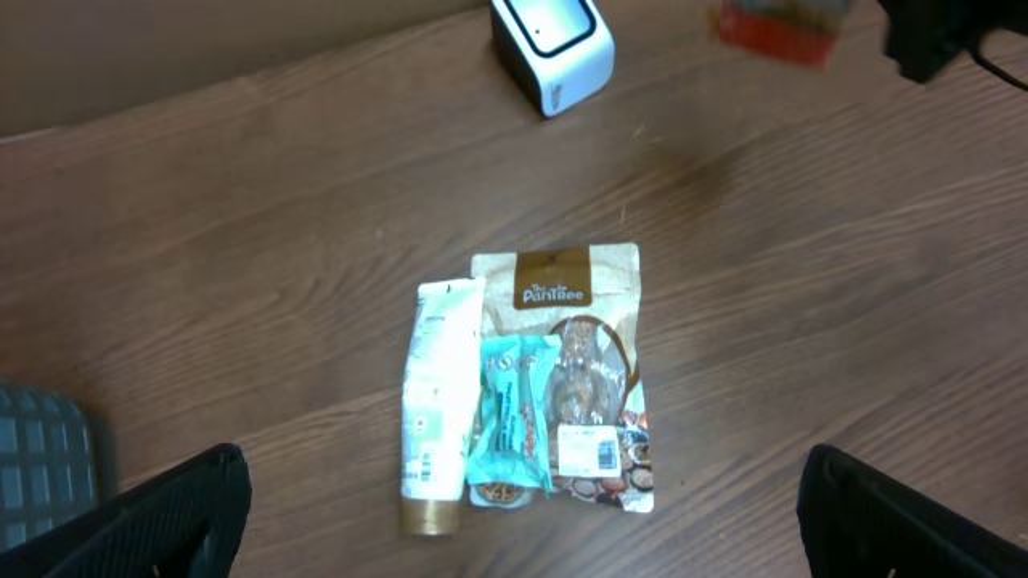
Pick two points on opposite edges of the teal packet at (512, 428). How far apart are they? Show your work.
Real size ≈ 12.1 cm
Opposite edges: (509, 483), (518, 336)
Size in pixels = √((518 − 509)² + (483 − 336)²) = 147 px
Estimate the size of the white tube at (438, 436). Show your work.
Real size ≈ 21.4 cm
Opposite edges: (434, 533), (446, 281)
Size in pixels = √((446 − 434)² + (533 − 281)²) = 252 px
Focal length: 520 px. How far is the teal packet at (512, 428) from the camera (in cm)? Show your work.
Depth = focal length × real size / size in pixels = 520 × 12.1 / 147 = 42.8 cm
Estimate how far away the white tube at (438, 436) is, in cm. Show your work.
Depth = focal length × real size / size in pixels = 520 × 21.4 / 252 = 44.2 cm
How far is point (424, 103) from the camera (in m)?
0.563
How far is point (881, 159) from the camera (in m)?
0.539
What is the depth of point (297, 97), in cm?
56.7
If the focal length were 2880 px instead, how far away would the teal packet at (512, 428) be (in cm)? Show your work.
Depth = focal length × real size / size in pixels = 2880 × 12.1 / 147 = 237.1 cm
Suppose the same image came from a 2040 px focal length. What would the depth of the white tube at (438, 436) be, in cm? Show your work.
Depth = focal length × real size / size in pixels = 2040 × 21.4 / 252 = 173.2 cm
